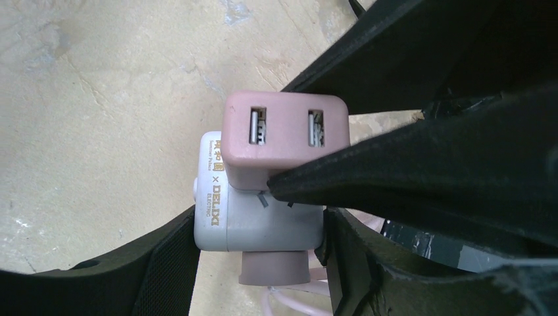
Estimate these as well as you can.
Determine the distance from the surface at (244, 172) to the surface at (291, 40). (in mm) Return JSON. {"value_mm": 249}
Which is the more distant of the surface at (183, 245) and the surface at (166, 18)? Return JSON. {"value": "surface at (166, 18)"}
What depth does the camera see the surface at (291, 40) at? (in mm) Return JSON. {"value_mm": 302}
